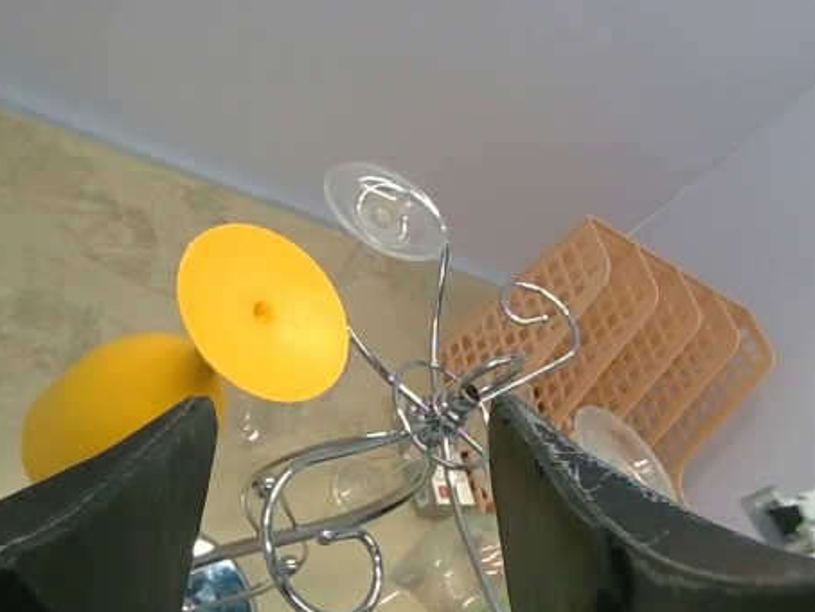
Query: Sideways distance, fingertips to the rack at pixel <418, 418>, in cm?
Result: 2.1 right
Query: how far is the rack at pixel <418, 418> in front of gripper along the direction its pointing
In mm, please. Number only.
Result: 92
